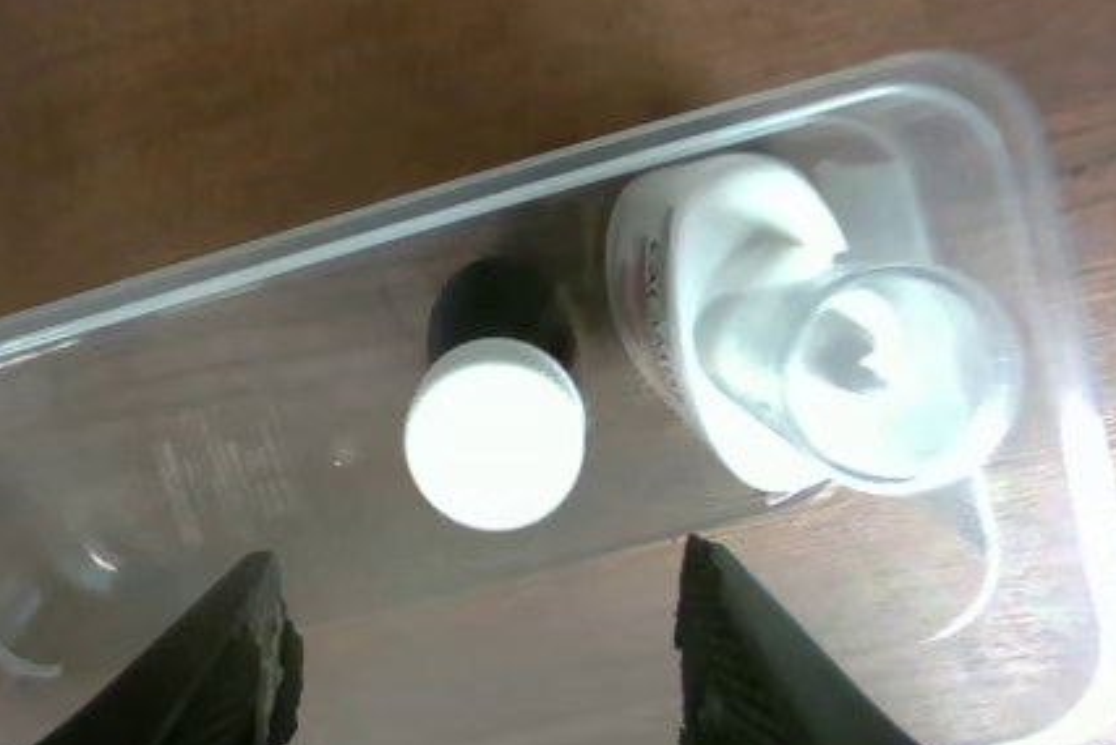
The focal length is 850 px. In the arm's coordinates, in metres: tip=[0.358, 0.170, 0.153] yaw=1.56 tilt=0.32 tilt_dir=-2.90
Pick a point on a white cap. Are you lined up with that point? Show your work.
White cap: at (497, 424)
Going straight down, the gripper lands at: (474, 444)
Error right in the picture ~ 0.004 m
Error up in the picture ~ 0.004 m
Picture right, in the arm's axes = (cos(yaw), sin(yaw)) = (cos(1.56), sin(1.56)) = (0.011, 1.000)
Picture up, in the arm's axes = (-sin(yaw), cos(yaw)) = (-1.000, 0.011)
Move = error right * picture right + error up * picture up = 0.004 * (0.011, 1.000) + 0.004 * (-1.000, 0.011) = (-0.004, 0.004) m
Goal = tip + move = (0.358, 0.170) + (-0.004, 0.004) = (0.354, 0.174) m
Distance to move = sqrt((-0.004)**2 + 0.004**2) = 0.006 m
Lined up (within 0.02 m)? 0.006 < 0.02, so yes
